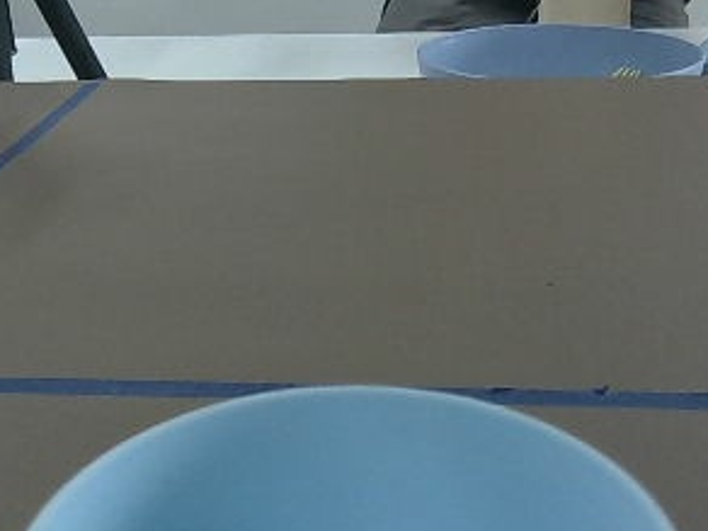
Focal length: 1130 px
Is the spot at pixel (309, 488) in front of the spot at pixel (643, 469), as seen from the camera? Reply YES or NO. YES
Depth estimate for the spot at pixel (607, 520), please. [inches] 5.7
How far away from the viewer does the spot at pixel (195, 326) sit? [inches] 14.9
Distance of the spot at pixel (40, 490) from the lens? [inches] 11.4
